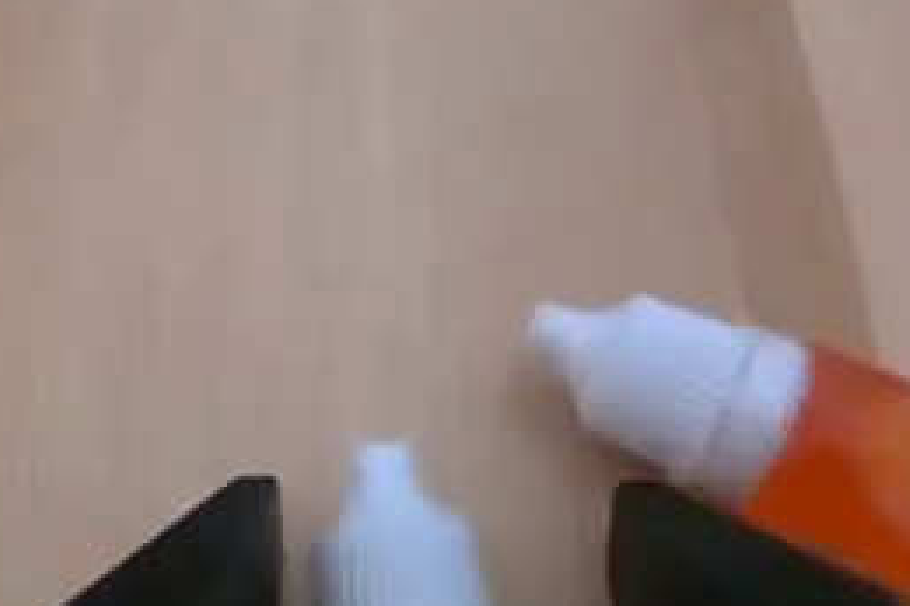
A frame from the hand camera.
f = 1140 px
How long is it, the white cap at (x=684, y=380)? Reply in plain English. My estimate is 2.7 cm.
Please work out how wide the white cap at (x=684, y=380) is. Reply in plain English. My estimate is 1.5 cm.
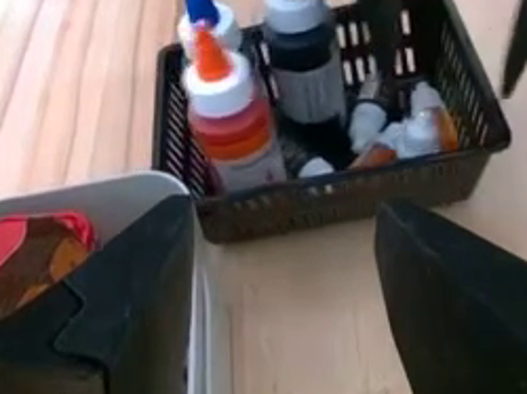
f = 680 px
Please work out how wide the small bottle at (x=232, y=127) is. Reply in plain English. My estimate is 3.1 cm.
